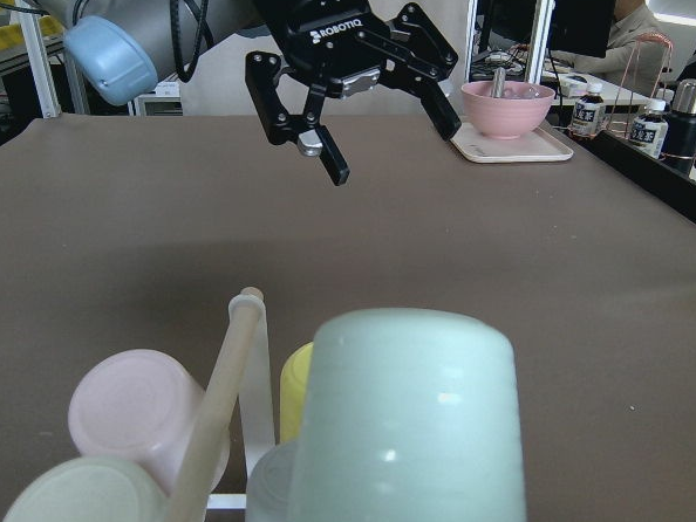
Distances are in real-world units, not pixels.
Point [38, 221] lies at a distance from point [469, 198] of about 66 cm.
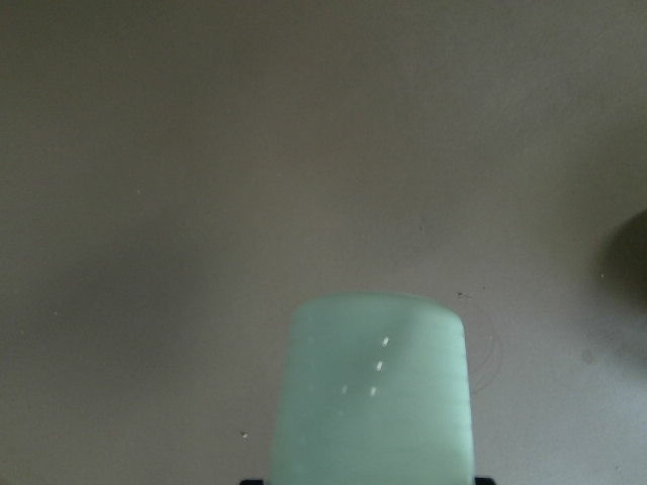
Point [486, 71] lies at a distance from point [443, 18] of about 4 cm.
